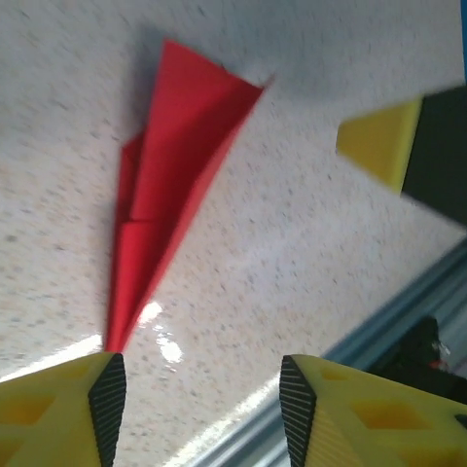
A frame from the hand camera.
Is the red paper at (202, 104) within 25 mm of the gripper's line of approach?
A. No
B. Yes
A
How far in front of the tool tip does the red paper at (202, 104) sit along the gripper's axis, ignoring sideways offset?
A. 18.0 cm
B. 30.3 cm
A
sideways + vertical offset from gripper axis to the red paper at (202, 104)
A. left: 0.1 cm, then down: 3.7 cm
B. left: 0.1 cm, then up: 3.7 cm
B
